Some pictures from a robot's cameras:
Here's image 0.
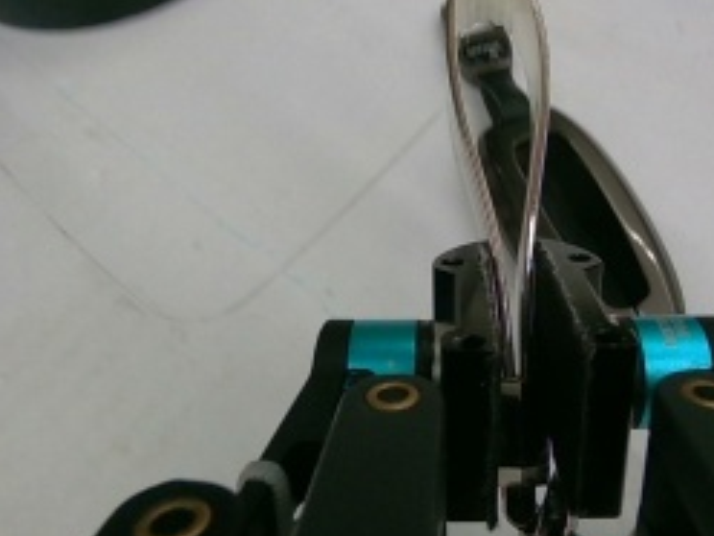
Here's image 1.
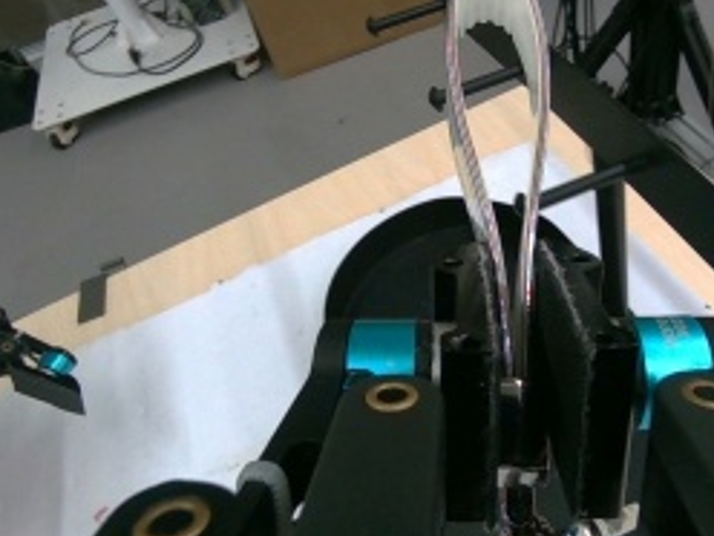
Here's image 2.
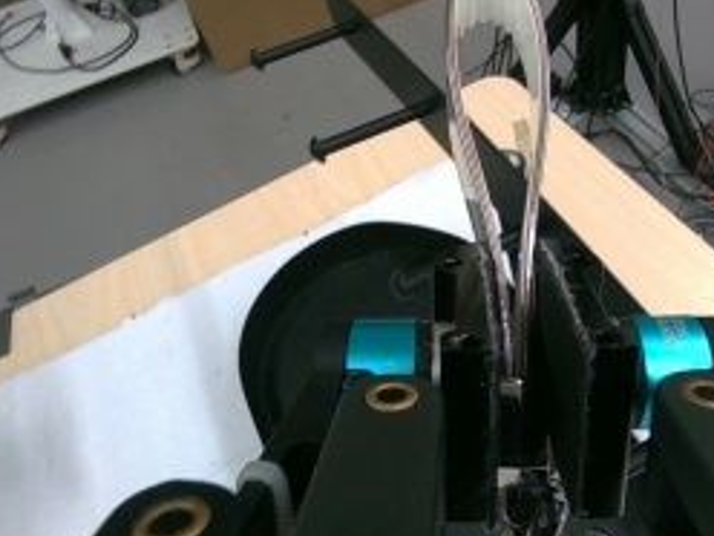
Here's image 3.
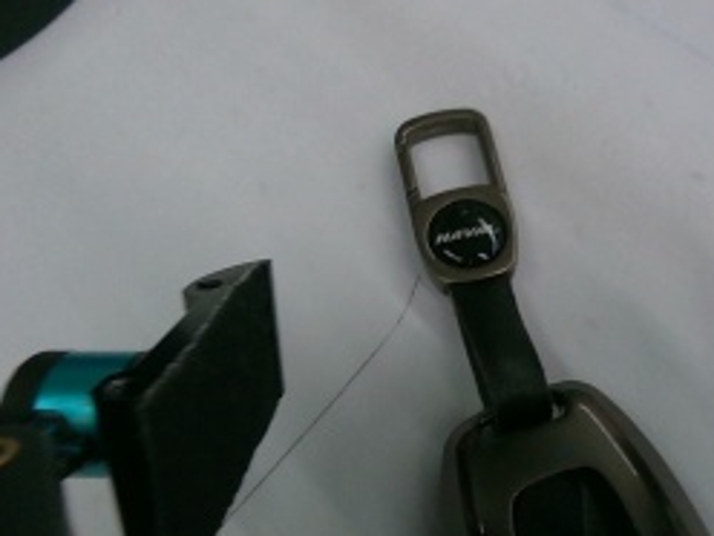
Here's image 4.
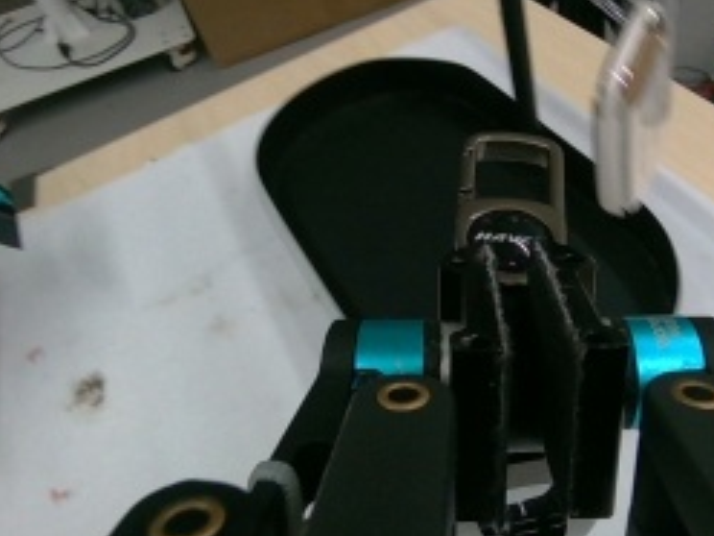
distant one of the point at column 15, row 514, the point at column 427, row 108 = point at column 427, row 108
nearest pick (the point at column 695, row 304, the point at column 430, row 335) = point at column 430, row 335
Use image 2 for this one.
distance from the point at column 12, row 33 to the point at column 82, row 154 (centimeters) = 65.0
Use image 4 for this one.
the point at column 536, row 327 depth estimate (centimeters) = 9.2
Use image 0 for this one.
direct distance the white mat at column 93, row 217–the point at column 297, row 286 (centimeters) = 8.0
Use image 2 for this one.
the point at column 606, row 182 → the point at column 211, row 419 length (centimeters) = 30.4
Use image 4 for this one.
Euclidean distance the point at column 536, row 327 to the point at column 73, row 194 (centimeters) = 48.7
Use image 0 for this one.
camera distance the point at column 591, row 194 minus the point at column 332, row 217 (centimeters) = -3.3
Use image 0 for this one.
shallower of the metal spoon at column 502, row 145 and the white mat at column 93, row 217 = metal spoon
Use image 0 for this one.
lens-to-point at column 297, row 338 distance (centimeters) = 19.3
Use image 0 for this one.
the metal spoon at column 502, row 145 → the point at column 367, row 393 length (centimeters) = 13.8
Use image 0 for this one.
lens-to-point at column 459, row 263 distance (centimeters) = 11.0
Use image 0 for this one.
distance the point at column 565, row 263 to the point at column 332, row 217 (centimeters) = 12.1
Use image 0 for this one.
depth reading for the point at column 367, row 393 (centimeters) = 7.2
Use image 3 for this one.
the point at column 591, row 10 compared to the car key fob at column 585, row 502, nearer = car key fob at column 585, row 502
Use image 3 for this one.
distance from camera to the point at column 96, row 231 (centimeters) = 14.7
